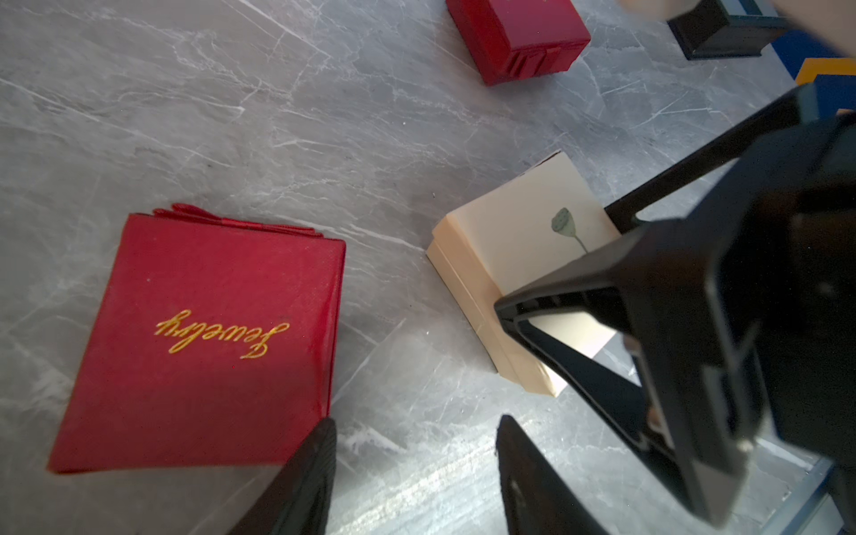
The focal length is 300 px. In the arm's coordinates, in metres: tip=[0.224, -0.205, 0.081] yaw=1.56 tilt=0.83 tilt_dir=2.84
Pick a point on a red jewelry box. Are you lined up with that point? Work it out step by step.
Red jewelry box: pixel (206, 374)
Spot straight below the gripper: (379, 406)
Gap right in the image: about -0.072 m
Gap up in the image: about 0.016 m
Image right, in the arm's axes = (cos(yaw), sin(yaw)) = (cos(1.56), sin(1.56)) = (0.011, 1.000)
Image up, in the arm's axes = (-sin(yaw), cos(yaw)) = (-1.000, 0.011)
Move = gap right * image right + gap up * image up = -0.072 * (0.011, 1.000) + 0.016 * (-1.000, 0.011) = (-0.017, -0.072) m
Goal = tip + move = (0.224, -0.205) + (-0.017, -0.072) = (0.207, -0.277) m
Length of the move = sqrt((-0.017)^2 + (-0.072)^2) = 0.074 m
Lined up (within 0.02 m)? 0.074 >= 0.02, so no
